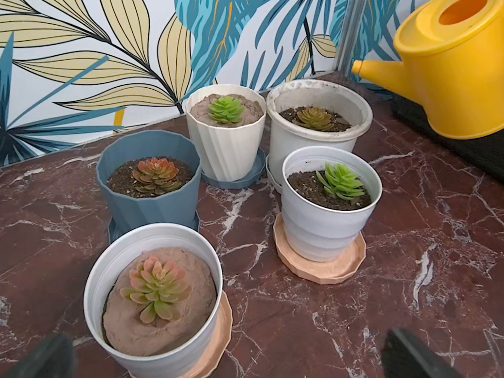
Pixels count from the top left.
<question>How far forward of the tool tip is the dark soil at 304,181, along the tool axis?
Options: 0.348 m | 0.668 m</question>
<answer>0.348 m</answer>
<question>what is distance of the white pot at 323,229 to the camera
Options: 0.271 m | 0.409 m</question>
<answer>0.409 m</answer>
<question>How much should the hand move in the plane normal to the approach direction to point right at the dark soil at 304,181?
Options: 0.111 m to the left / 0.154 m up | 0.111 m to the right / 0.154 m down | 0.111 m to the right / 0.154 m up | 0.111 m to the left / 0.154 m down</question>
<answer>0.111 m to the right / 0.154 m down</answer>
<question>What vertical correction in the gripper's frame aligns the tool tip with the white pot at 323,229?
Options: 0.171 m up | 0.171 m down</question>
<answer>0.171 m down</answer>
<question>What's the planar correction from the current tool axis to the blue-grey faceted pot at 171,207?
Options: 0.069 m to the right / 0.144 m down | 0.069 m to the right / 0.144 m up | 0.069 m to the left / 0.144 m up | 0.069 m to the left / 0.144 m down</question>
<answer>0.069 m to the left / 0.144 m down</answer>
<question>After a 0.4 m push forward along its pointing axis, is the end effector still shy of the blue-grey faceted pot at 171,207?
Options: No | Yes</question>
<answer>No</answer>
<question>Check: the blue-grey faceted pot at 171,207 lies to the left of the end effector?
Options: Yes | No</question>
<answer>Yes</answer>
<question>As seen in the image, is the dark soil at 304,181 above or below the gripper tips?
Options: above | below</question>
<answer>above</answer>
